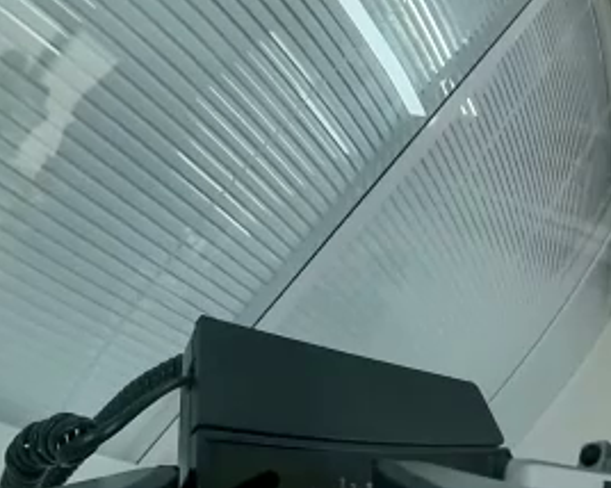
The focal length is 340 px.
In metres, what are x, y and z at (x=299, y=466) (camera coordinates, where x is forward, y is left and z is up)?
(0.095, 0.001, -0.070)

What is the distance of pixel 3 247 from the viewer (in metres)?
0.33

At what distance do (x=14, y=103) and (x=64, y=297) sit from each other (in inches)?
9.68

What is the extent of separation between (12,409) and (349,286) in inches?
23.62

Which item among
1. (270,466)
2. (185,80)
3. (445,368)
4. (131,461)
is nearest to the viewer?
(270,466)

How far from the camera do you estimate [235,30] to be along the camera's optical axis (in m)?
0.39

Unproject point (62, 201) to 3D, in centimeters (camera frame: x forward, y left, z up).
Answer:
(35.5, 28.5, 5.9)

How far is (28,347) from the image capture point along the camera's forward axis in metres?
0.37

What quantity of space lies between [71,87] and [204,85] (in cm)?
15.3

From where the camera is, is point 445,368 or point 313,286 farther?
point 445,368

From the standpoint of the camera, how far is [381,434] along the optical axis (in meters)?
0.11

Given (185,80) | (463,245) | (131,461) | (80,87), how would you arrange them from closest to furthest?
(80,87), (185,80), (131,461), (463,245)

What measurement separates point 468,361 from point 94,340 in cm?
98.1

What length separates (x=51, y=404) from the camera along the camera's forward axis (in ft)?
1.34

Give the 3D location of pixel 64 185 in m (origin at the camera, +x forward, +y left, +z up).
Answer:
(0.352, 0.279, 0.077)

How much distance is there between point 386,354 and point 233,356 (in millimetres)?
694

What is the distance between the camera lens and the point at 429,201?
64.5 cm

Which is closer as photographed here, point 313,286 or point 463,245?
point 313,286

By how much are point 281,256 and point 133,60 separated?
336 mm

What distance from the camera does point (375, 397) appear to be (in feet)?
0.41

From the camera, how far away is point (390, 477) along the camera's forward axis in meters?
0.09

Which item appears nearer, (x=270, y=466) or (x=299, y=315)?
(x=270, y=466)

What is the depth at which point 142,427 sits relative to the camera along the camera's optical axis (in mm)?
499
